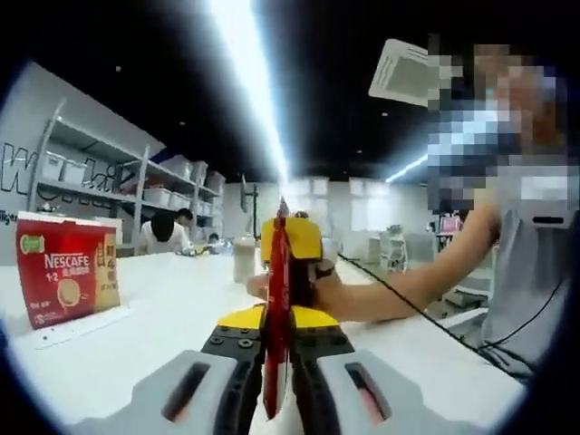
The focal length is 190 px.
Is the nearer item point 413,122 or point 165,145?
point 413,122

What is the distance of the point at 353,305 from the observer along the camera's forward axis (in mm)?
251

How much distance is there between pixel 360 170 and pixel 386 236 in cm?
192.4

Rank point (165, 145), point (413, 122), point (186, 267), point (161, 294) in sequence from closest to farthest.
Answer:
1. point (161, 294)
2. point (186, 267)
3. point (413, 122)
4. point (165, 145)

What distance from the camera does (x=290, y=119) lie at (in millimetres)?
2651

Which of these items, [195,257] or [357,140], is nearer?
[195,257]

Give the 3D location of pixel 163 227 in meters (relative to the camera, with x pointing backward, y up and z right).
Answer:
(-1.271, -0.056, -0.923)

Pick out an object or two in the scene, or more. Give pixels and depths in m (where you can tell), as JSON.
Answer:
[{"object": "red coffee stick pouch", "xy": [278, 272], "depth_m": 0.108}, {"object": "pale cup", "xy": [245, 258], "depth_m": 0.604}, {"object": "white table", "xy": [163, 326], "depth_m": 0.241}, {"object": "red Nescafe box", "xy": [68, 272]}]

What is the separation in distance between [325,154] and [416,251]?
114.73 inches

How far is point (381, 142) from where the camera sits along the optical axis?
3072mm

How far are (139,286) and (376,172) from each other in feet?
17.344

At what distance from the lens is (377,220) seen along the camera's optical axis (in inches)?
177.00

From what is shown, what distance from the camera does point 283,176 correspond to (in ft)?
16.563

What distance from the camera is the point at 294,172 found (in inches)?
193.96

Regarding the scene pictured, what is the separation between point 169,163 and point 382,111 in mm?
3755

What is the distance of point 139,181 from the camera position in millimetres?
1821

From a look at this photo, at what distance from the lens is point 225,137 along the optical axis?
10.166 ft

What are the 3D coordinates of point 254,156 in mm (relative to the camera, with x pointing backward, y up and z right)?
(-3959, 1391, -632)
